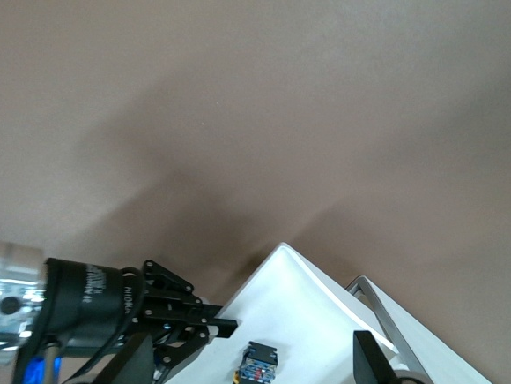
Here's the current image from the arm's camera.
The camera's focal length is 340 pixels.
Question: Suppose you drive the end effector forward by 30 cm. Would you still come up short of the button at (254,379)? Format: JSON
Answer: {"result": false}

Question: Along the gripper frame's vertical axis, how far is the button at (254,379) from where the gripper points, in cm? Format: JSON Use signs: + is down.
Answer: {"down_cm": 13.5}

